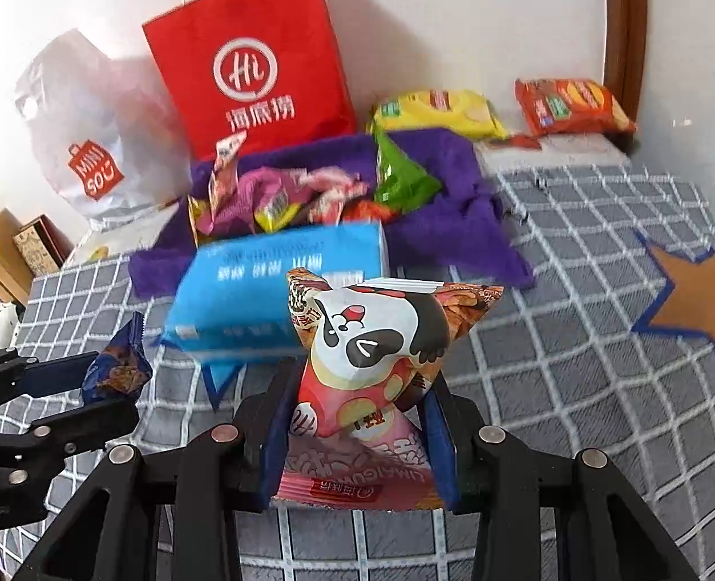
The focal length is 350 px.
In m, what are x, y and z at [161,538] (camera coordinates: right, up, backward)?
(-0.129, -0.166, -0.163)

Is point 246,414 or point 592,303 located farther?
point 592,303

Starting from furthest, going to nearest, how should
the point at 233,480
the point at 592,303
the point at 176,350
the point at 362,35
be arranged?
the point at 362,35, the point at 176,350, the point at 592,303, the point at 233,480

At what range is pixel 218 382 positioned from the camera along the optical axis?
0.247 m

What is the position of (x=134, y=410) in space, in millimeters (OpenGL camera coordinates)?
(-101, -55, -130)

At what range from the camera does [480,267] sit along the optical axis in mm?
264

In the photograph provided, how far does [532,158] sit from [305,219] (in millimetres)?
289

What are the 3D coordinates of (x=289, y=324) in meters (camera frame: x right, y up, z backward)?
(-0.041, -0.020, -0.207)

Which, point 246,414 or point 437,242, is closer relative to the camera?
point 246,414

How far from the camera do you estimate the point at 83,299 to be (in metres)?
0.352

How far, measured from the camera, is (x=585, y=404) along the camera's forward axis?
17.9 centimetres

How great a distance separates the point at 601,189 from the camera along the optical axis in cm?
30.8

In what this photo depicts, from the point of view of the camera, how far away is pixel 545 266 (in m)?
0.256

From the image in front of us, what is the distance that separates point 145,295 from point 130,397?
239mm

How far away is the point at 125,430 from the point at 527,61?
25.30 inches

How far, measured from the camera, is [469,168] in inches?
12.61

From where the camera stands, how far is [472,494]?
2.56 inches

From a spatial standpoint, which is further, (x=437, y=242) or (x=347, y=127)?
(x=347, y=127)

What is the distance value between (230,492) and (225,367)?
20.3cm

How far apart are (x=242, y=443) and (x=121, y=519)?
3.6 centimetres

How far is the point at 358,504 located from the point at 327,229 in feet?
0.617

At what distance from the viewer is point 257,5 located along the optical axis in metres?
0.290

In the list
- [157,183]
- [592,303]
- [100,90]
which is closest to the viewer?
[592,303]
